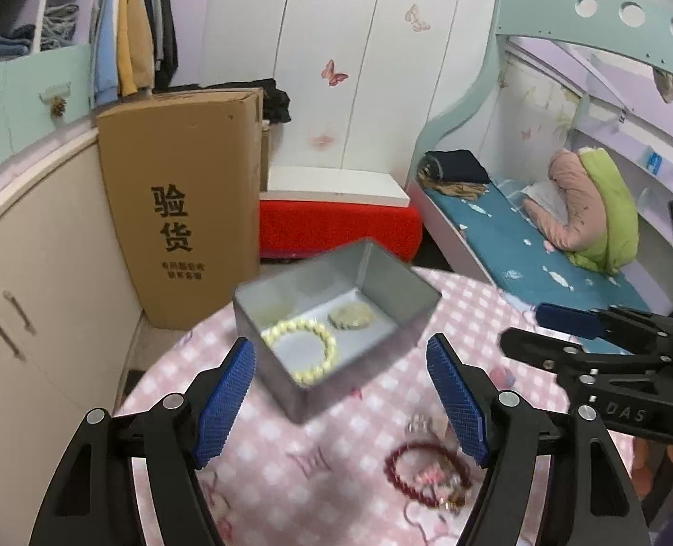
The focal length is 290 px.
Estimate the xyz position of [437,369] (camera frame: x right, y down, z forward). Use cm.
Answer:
(3.9, 3.7, 10.3)

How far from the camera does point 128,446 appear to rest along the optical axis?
58 millimetres

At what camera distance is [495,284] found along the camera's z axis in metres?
0.887

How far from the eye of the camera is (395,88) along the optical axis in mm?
1216

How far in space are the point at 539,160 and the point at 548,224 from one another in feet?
2.285

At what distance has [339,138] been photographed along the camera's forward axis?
4.480 feet

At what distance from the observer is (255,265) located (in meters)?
1.049

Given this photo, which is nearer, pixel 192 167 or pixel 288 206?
pixel 192 167

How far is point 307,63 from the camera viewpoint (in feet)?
3.562

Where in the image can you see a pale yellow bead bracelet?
[327,339]

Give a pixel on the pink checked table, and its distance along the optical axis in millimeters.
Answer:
[295,499], 154 millimeters

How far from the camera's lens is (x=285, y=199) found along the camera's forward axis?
119.3cm

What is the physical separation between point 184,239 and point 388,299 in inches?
28.47

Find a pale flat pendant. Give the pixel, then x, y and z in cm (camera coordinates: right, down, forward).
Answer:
(353, 315), at (1.6, 4.2, 28.6)

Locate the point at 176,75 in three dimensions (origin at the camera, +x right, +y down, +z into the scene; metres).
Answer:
(-0.705, -0.866, 0.929)

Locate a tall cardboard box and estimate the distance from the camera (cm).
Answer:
(181, 201), 70.7 cm

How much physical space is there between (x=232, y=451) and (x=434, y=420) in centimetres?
16.2

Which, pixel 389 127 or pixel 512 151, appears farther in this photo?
pixel 512 151

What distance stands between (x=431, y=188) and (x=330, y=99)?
0.655 meters

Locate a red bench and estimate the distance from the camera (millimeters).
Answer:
[338,229], 1283 millimeters

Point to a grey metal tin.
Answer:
(392, 329)

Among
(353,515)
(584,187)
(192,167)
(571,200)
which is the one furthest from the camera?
(571,200)

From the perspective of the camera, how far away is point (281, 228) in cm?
122.7
